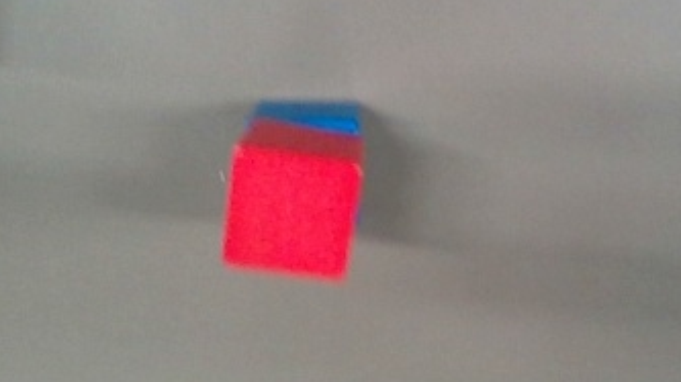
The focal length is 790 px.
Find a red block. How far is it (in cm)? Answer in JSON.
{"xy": [297, 176], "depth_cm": 30.8}
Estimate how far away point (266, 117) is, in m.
0.363
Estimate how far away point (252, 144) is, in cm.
31.6
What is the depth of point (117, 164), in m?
0.397
